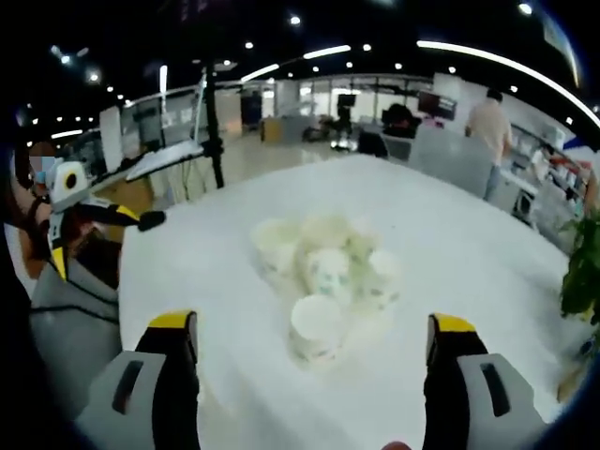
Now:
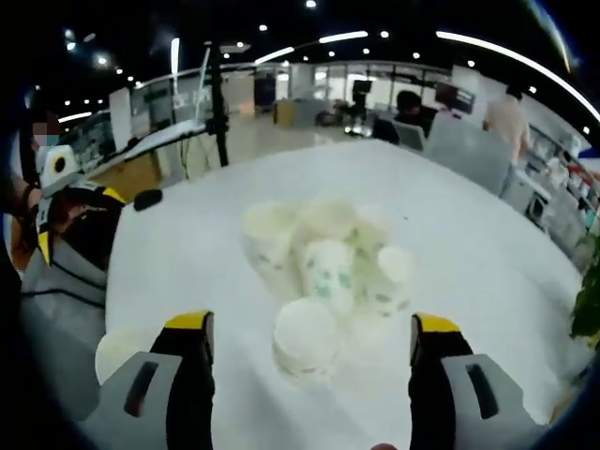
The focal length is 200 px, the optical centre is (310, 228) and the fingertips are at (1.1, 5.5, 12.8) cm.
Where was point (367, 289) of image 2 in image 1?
[363, 287]
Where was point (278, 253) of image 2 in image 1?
[284, 263]
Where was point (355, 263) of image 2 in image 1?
[351, 267]
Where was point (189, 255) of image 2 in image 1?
[199, 270]
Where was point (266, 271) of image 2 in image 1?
[274, 279]
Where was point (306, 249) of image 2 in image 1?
[307, 259]
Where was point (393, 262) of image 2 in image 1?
[382, 263]
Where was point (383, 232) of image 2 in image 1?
[373, 239]
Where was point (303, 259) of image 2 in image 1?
[306, 266]
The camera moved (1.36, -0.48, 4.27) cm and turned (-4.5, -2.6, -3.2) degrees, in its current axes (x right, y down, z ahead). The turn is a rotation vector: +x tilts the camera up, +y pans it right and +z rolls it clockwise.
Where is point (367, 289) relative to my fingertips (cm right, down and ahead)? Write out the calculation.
Same point in image 1: (363, 287)
Lens distortion: small
Without the rotation = (363, 287) rotated by (4.5, 2.6, 3.2) degrees = (369, 274)
Disparity in y = 274 - 289 = -15 px
Pixels from centre = 274 - 228 = 46 px
Depth = (focal length * move down - pixels from centre * move ahead) / disparity = (200 * (-0.48) - 46 * 4.27) / (-15) = (-96 - 196.42) / (-15) = -292.42 / (-15) = 19.5 cm
Right of the camera ~ 6.0 cm
Down from the camera ~ 6.3 cm
Offset = (right, down, depth) - fingertips = (6.0, 6.3, 19.5) - (1.1, 5.5, 12.8) = (4.9, 0.8, 6.7) cm
Would closing now pinch that exact spot? no
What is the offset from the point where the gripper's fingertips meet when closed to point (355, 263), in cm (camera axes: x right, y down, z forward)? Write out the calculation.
Same point in image 1: (351, 267)
Lens distortion: small
Without the rotation = (351, 267) rotated by (4.5, 2.6, 3.2) degrees = (358, 254)
Disparity in y = 254 - 263 = -9 px, too small to triangulate
Depth by eye ~ 23.0 cm
Right of the camera ~ 5.4 cm
Down from the camera ~ 4.2 cm
Offset = (right, down, depth) - fingertips = (5.4, 4.2, 23.0) - (1.1, 5.5, 12.8) = (4.3, -1.3, 10.2) cm
Would closing now pinch that exact spot? no
